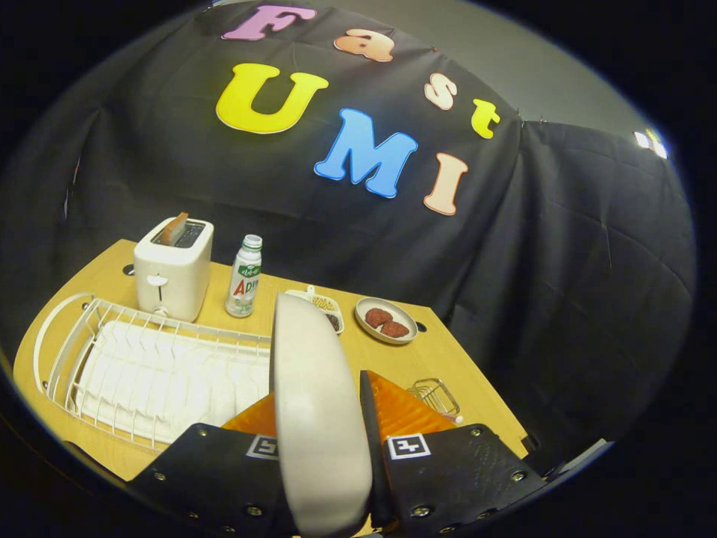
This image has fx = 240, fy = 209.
The camera's distance to the point at x=416, y=243 comes out to 1029 mm.
The camera's distance to the point at x=447, y=379 comes out to 534 mm.
The camera's distance to the point at x=162, y=284 comes out to 294 mm.
